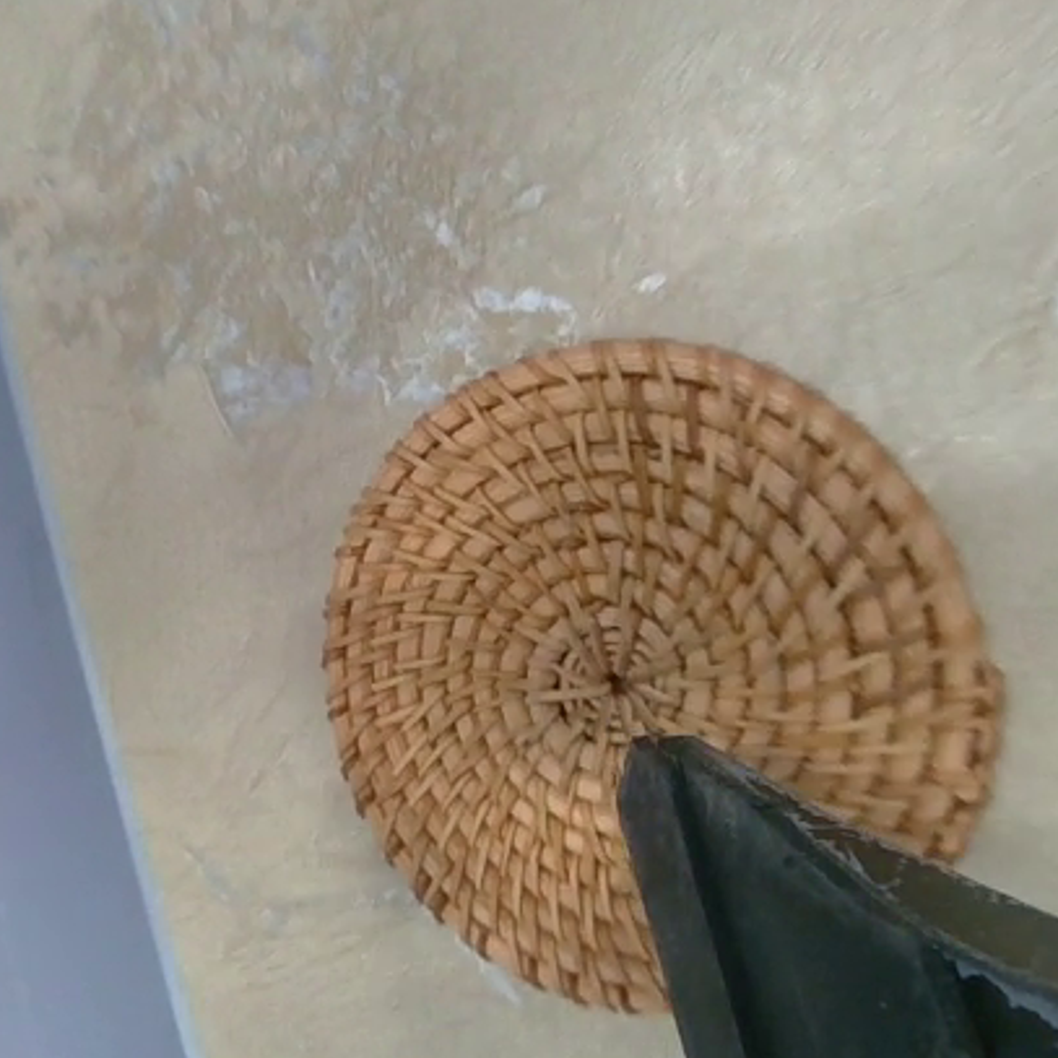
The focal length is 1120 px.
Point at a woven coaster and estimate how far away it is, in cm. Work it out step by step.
Pixel: (645, 560)
Edges: (356, 806), (928, 507)
Size in the image = √((928 − 356)² + (806 − 507)²) = 645 px
True size ≈ 10.6 cm
Distance = focal length × true size / size in the image = 1120 × 10.6 / 645 = 18.4 cm
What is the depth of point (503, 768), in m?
0.186
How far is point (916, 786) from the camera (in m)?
0.155
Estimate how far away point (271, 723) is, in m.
0.218
